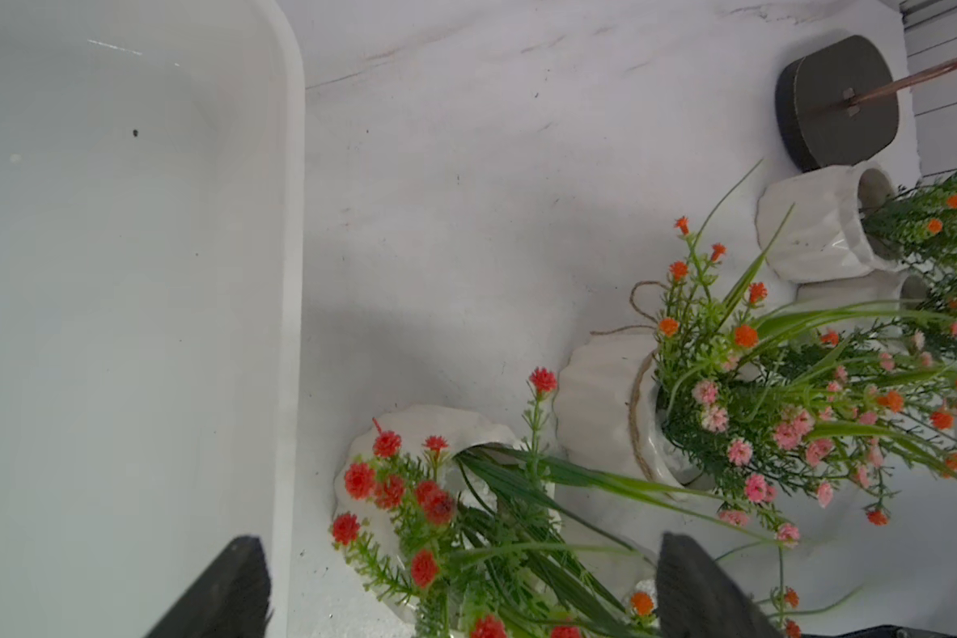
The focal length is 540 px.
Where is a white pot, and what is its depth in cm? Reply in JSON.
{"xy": [820, 247], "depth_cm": 44.1}
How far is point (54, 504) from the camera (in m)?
0.23
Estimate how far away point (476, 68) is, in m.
0.36
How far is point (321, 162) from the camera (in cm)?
30.0
